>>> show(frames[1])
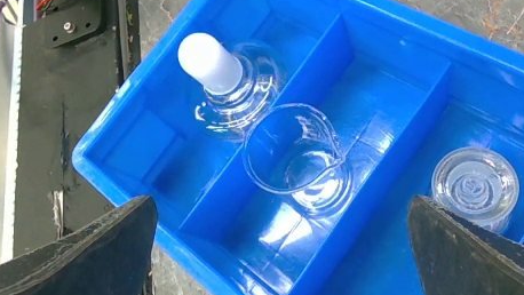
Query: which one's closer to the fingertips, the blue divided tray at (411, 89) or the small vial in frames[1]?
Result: small vial
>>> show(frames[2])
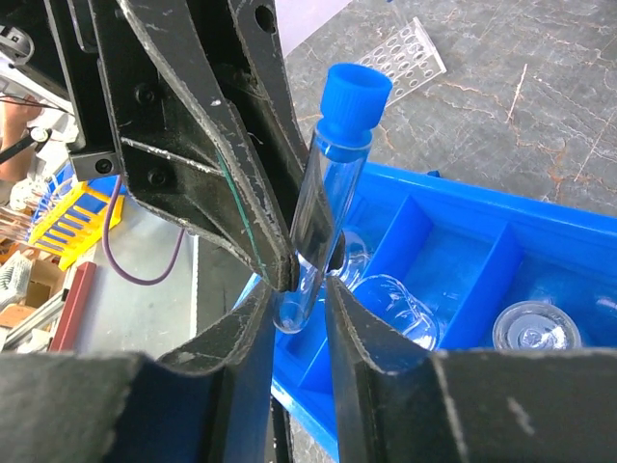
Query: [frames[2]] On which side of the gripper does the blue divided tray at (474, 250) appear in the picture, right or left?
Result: right
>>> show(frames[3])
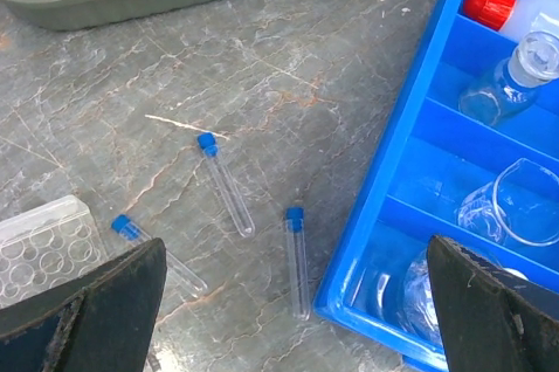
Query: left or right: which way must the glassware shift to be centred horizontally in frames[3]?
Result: left
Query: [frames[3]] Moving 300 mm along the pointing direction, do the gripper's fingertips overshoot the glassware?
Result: yes
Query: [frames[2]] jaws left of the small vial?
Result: yes
